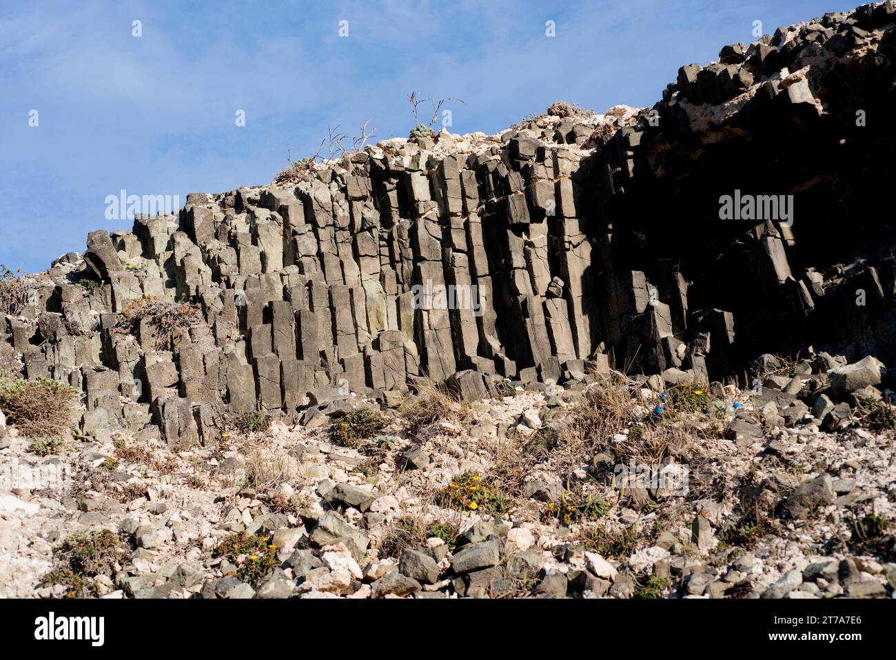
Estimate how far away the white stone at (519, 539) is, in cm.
1172.7
